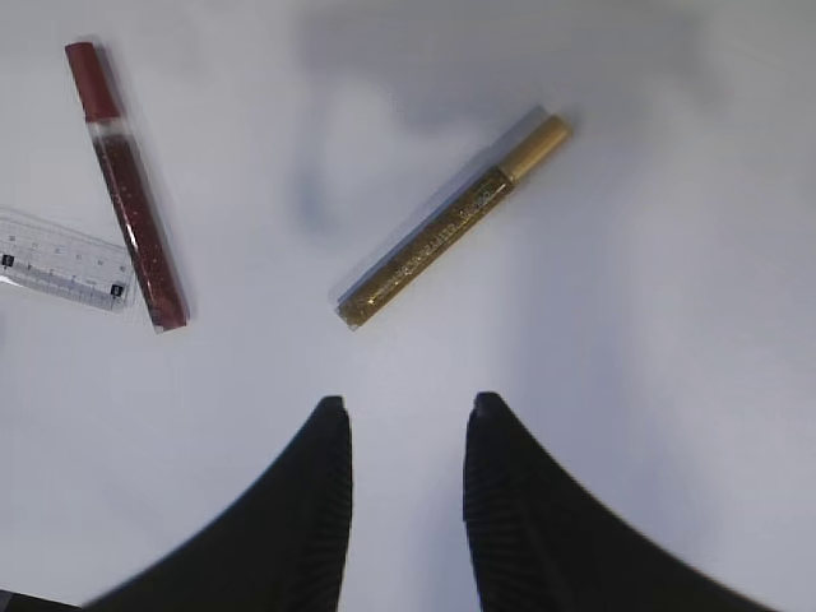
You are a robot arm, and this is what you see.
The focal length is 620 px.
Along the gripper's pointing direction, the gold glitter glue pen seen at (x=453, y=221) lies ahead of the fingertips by 16 centimetres.
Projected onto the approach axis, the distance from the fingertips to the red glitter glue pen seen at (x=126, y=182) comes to 18 centimetres.
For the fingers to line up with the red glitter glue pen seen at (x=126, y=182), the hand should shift 12 centimetres to the left.
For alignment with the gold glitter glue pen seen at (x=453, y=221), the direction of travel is right.
